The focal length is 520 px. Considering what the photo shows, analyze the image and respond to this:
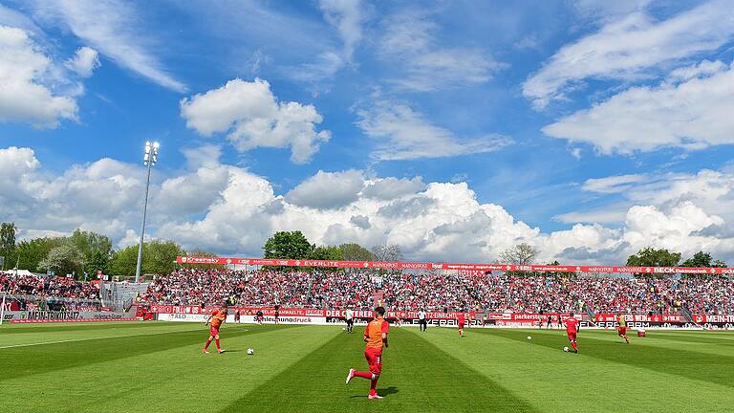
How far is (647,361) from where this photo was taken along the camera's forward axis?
67.5 ft

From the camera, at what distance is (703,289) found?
73375 mm

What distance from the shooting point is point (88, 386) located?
1237 centimetres

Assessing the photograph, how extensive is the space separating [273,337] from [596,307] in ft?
167

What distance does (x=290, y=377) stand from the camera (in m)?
14.5

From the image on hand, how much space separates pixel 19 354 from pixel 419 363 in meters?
14.3

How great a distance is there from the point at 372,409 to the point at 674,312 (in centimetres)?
6724

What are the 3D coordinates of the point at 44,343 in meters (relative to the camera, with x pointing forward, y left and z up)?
(23.38, 14.39, -6.12)

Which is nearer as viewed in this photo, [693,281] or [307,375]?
[307,375]

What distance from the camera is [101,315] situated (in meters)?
56.2

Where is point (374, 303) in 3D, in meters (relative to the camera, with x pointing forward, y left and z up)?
(67.69, -0.93, -12.53)

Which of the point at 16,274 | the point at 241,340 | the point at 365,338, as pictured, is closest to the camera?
the point at 365,338

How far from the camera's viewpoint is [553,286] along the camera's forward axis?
74812mm

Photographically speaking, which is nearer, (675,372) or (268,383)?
(268,383)

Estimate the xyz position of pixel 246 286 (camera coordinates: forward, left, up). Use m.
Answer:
(73.06, 16.86, -11.13)

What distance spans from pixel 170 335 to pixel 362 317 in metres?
32.2

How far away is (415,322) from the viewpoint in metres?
61.3

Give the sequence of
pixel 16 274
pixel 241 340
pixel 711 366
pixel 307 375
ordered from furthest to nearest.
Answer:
pixel 16 274, pixel 241 340, pixel 711 366, pixel 307 375

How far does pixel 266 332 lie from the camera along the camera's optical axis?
121 feet

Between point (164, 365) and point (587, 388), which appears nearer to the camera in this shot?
point (587, 388)

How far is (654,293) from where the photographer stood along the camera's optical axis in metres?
72.1

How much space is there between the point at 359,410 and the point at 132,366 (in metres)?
9.26

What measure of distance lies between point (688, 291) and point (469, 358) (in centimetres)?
6661
